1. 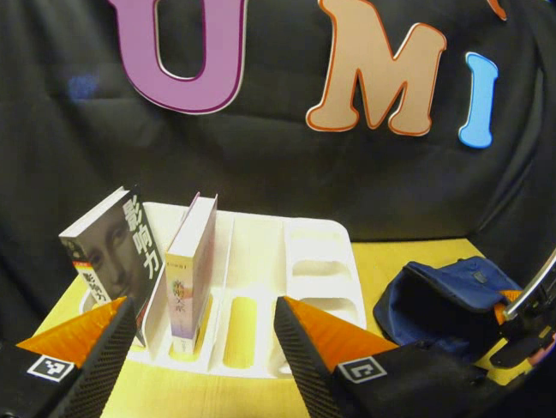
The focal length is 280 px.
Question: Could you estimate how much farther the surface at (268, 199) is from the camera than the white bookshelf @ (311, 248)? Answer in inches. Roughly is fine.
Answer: Depth difference is 8 inches.

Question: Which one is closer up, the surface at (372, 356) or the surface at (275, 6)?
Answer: The nearer one is the surface at (372, 356).

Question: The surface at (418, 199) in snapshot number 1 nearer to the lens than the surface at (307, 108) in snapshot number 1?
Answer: No.

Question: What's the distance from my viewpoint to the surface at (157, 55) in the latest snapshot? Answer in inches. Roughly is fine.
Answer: About 14 inches from the camera.

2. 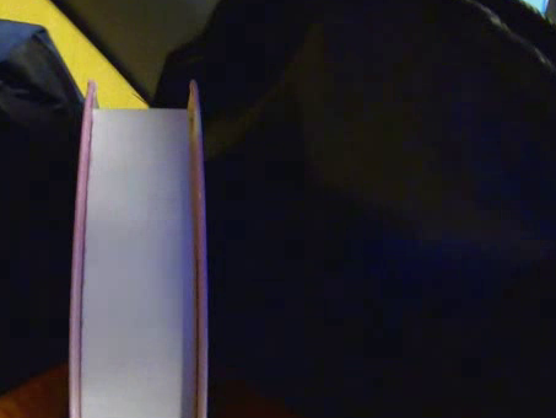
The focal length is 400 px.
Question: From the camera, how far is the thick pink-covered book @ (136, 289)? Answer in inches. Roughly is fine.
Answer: 4 inches or so.

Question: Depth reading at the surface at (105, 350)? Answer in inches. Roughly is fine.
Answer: I'd estimate 4 inches.

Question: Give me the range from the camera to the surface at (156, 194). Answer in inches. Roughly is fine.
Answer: The depth is 4 inches.

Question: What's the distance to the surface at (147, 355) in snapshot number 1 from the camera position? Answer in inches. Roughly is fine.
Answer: That's 13 inches.

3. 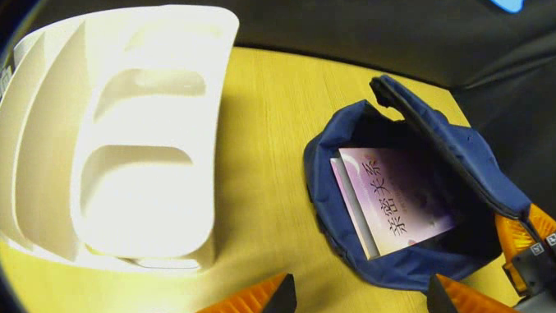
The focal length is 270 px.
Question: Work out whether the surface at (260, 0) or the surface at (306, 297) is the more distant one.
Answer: The surface at (260, 0) is the farther one.

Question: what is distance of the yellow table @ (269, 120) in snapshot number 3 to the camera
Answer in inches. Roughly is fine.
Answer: 17 inches, roughly.

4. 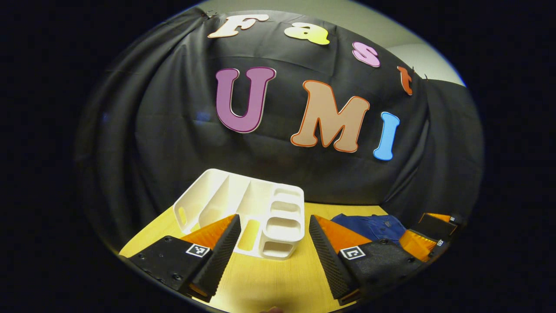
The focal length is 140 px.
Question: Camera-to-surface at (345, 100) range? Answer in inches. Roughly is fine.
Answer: Approximately 19 inches.

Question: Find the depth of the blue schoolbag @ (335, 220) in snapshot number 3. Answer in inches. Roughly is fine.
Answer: Depth: 13 inches.

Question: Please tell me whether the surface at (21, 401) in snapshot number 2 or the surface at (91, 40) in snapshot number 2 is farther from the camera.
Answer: The surface at (91, 40) in snapshot number 2, I'd say.

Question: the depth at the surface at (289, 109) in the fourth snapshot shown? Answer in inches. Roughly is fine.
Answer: 19 inches.

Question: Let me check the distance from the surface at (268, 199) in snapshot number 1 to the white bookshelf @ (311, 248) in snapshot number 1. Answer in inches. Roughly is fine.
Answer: roughly 9 inches

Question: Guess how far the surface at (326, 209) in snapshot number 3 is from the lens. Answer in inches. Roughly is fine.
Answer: 13 inches, roughly.

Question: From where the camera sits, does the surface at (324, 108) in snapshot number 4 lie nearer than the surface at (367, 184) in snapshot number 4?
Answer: Yes.

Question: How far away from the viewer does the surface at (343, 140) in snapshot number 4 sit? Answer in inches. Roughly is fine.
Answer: About 21 inches from the camera.

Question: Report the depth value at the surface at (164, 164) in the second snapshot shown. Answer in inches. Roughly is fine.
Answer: 4 inches or so.

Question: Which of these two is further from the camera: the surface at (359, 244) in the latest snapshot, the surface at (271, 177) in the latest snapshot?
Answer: The surface at (271, 177) in the latest snapshot sits farther back.

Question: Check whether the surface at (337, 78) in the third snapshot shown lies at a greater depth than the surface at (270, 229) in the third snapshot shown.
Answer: Yes.

